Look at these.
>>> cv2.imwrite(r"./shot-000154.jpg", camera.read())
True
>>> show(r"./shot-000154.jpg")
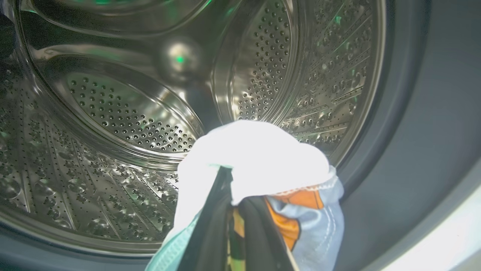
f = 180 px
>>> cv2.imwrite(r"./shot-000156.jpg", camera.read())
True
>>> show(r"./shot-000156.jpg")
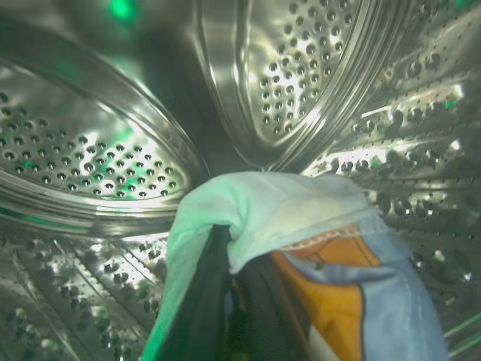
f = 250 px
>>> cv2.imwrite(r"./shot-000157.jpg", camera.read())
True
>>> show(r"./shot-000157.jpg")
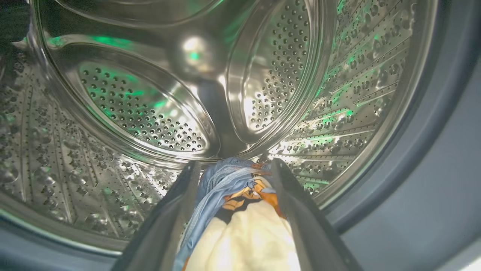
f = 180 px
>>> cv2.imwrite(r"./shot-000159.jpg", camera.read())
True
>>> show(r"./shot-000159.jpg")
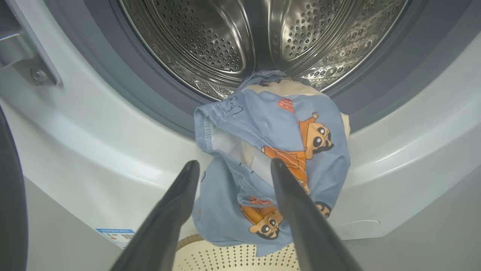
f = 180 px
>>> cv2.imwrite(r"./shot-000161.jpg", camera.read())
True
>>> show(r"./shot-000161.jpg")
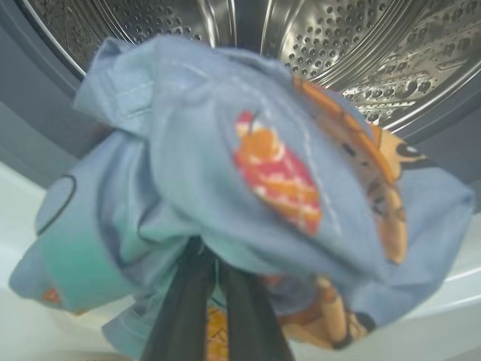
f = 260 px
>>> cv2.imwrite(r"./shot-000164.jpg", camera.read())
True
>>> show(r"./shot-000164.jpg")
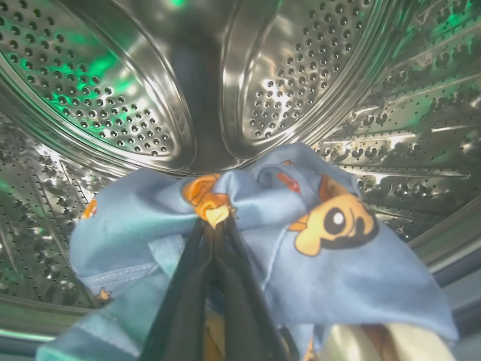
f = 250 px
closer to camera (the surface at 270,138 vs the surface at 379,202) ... the surface at 379,202
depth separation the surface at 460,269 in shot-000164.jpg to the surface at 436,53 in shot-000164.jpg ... 4 inches
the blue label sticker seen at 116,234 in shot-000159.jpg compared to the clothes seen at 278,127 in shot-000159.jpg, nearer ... the clothes
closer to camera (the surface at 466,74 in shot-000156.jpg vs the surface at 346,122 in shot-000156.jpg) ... the surface at 466,74 in shot-000156.jpg
